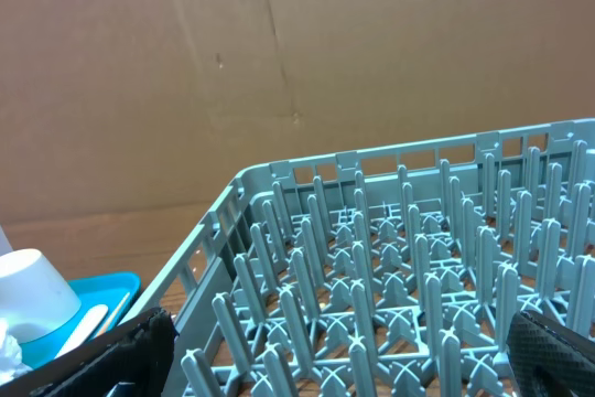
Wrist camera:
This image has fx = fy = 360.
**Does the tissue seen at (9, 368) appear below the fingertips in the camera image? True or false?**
True

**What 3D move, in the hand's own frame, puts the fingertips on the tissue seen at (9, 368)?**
Left 299mm, then down 202mm, then forward 152mm

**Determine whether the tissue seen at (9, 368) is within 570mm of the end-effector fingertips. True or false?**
True

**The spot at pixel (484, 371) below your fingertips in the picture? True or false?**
True

